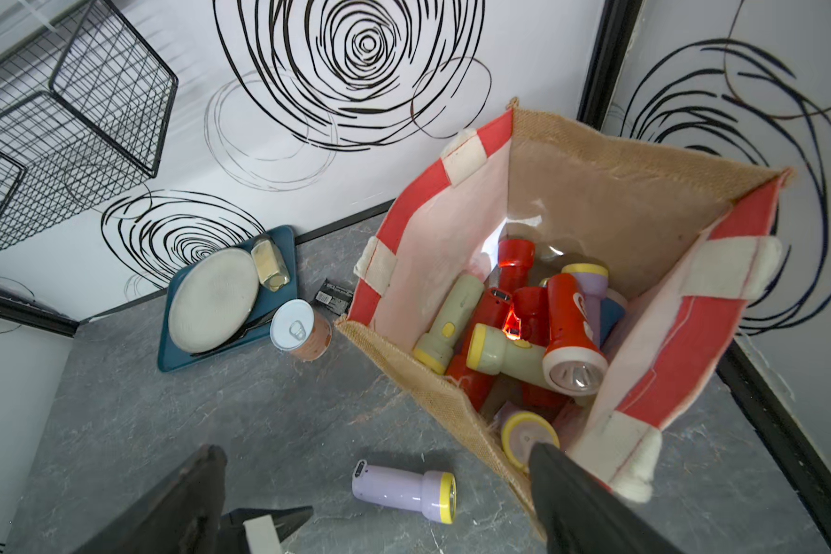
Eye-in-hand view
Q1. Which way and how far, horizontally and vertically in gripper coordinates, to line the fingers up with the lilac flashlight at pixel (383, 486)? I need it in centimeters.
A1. right: 0.4 cm; down: 28.0 cm

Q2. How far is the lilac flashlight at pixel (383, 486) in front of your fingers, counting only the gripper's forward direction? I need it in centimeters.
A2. approximately 16.8 cm

